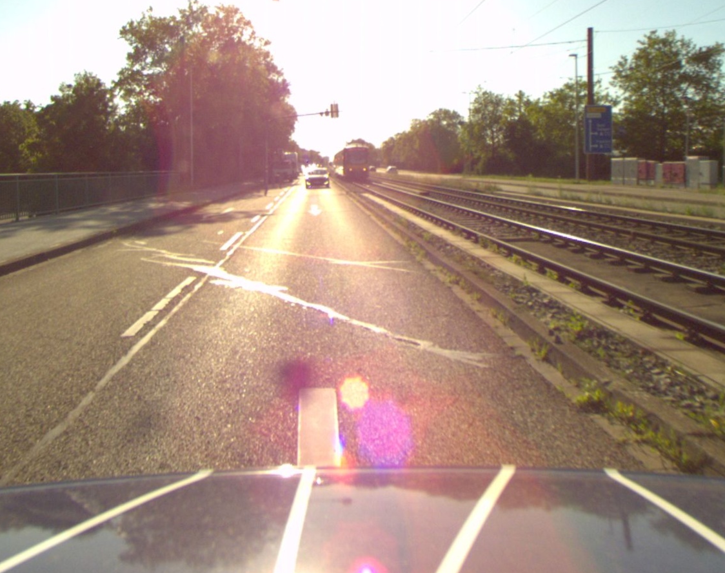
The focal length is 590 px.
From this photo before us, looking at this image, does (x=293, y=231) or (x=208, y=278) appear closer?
(x=208, y=278)

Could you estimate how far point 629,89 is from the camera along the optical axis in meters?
55.0

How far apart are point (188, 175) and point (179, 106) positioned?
6287 millimetres

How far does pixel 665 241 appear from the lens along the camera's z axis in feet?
43.1

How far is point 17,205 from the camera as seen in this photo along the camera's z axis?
1551cm

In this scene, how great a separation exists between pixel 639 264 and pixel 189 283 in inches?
291

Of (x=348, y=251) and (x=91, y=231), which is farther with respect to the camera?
(x=91, y=231)

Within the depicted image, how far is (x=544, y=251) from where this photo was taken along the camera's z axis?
11.7 meters

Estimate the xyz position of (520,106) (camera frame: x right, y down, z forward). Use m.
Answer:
(20.46, -23.79, 76.44)

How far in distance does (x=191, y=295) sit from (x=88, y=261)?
420 cm

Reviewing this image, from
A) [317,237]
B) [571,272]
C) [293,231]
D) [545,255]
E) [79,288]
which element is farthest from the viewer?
[293,231]

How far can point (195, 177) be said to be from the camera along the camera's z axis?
147 ft

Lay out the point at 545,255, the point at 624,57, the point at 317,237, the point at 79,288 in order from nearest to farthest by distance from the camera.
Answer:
the point at 79,288
the point at 545,255
the point at 317,237
the point at 624,57

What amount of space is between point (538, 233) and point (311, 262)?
6.34m

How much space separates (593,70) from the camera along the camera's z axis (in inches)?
1625

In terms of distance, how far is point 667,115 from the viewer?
60.3 meters

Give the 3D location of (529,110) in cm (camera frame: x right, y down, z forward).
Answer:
(1878, -2006, 6618)

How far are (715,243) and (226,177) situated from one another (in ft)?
151

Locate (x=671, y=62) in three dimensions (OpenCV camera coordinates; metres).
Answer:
(27.11, -19.84, 51.86)

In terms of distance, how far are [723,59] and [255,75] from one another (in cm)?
4273

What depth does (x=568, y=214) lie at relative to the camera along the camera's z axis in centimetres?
1894

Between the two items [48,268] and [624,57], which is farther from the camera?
[624,57]

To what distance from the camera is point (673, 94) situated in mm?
51794
